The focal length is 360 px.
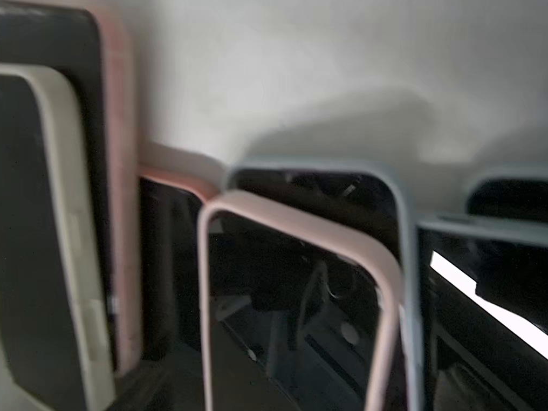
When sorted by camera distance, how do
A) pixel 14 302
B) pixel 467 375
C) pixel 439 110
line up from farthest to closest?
pixel 14 302 → pixel 439 110 → pixel 467 375

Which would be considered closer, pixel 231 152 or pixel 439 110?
pixel 439 110

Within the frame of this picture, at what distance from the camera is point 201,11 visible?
135 mm

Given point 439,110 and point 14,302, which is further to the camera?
point 14,302

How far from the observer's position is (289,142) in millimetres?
140

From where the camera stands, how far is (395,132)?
0.12 meters

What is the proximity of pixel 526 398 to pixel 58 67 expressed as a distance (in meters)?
0.20

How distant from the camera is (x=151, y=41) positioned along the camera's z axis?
0.15m

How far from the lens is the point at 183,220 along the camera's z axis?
0.16 meters

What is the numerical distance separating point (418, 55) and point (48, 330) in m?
0.19

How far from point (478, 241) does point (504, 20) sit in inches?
2.47

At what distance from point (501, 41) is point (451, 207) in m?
0.05

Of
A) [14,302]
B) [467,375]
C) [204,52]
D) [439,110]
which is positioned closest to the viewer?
[467,375]

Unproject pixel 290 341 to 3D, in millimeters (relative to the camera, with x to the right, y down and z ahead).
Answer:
(7, 48, 144)

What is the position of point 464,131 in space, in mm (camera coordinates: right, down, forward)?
(64, -23, 113)

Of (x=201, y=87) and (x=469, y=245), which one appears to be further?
(x=201, y=87)

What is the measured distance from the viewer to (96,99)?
14.2 centimetres

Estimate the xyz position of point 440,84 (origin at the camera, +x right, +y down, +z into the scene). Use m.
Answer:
(0.055, -0.037, 0.111)

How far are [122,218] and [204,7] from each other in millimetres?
84

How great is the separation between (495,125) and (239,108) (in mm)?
93

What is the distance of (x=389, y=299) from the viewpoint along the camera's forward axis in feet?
0.39

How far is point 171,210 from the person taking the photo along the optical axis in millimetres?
160

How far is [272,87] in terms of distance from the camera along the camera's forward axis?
0.13 metres
